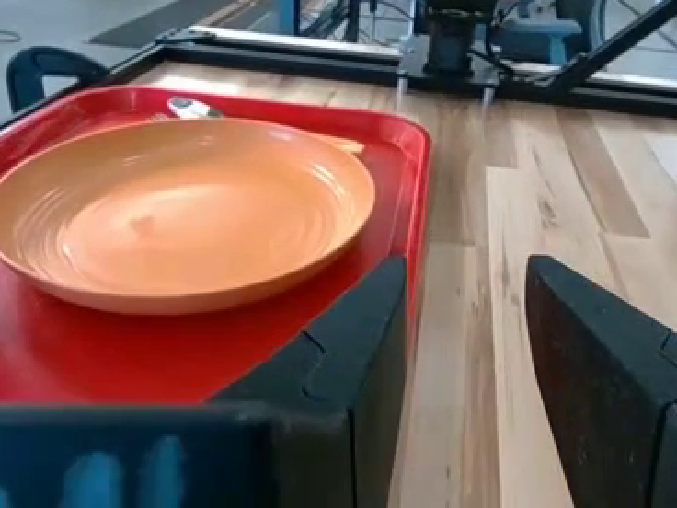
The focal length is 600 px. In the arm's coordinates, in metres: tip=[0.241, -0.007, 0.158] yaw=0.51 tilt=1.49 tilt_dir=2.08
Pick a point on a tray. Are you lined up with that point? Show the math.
Tray: pixel (54, 352)
Spot straight below the gripper: below the picture
Offset right in the picture ≈ -0.191 m
Offset up in the picture ≈ 0.152 m
Picture right, in the arm's axes = (cos(yaw), sin(yaw)) = (cos(0.51), sin(0.51)) = (0.873, 0.488)
Picture up, in the arm's axes = (-sin(yaw), cos(yaw)) = (-0.488, 0.873)
Move = offset right × picture right + offset up × picture up = -0.191 × (0.873, 0.488) + 0.152 × (-0.488, 0.873) = (-0.241, 0.039) m
Target = tip + move = (0.241, -0.007) + (-0.241, 0.039) = (0.000, 0.032) m
Length of the move = √((-0.241)² + 0.039²) = 0.244 m
Lined up (within 0.02 m)? 0.244 ≥ 0.02, so no
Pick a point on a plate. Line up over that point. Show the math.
Plate: pixel (177, 216)
Spot straight below the gripper: below the picture
Offset right in the picture ≈ -0.177 m
Offset up in the picture ≈ 0.290 m
Picture right, in the arm's axes = (cos(yaw), sin(yaw)) = (cos(0.51), sin(0.51)) = (0.873, 0.488)
Picture up, in the arm's axes = (-sin(yaw), cos(yaw)) = (-0.488, 0.873)
Move = offset right × picture right + offset up × picture up = -0.177 × (0.873, 0.488) + 0.290 × (-0.488, 0.873) = (-0.296, 0.167) m
Target = tip + move = (0.241, -0.007) + (-0.296, 0.167) = (-0.055, 0.160) m
Length of the move = √((-0.296)² + 0.167²) = 0.340 m
Lined up before the move (within 0.02 m)? 0.340 ≥ 0.02, so no
